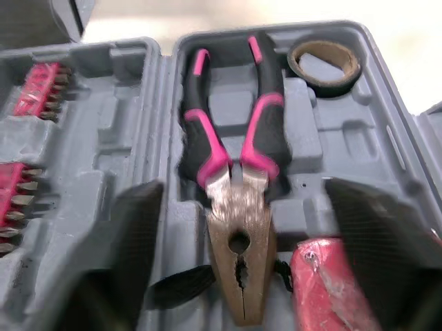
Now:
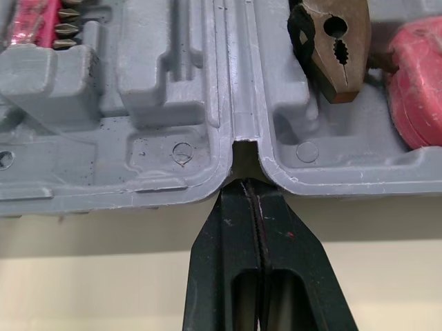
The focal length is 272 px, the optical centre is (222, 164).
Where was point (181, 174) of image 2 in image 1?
out of view
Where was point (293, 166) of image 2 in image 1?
out of view
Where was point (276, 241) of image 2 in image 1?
out of view
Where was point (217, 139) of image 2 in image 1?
out of view
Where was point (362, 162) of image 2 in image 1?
out of view
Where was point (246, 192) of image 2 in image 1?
out of view
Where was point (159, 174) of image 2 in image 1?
out of view
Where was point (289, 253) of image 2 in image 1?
on the gripper
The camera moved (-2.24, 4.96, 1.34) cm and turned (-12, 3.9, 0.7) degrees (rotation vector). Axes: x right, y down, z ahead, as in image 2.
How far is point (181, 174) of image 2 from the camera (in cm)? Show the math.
Match in image 1: out of view, so can't triangulate
Depth by eye ≈ 8.4 cm
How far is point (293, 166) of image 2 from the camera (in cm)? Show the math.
Match in image 1: out of view, so can't triangulate
Depth by eye ≈ 10.0 cm
